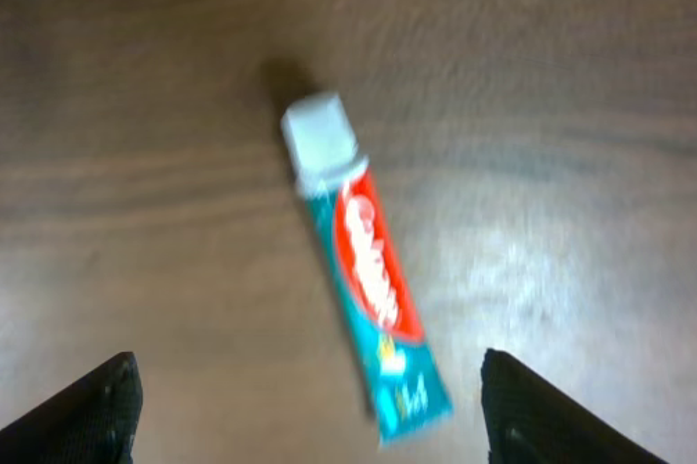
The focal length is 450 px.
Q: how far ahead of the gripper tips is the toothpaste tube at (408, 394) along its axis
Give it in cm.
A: 5.6 cm.
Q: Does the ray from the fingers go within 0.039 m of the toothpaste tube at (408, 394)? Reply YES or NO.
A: NO.
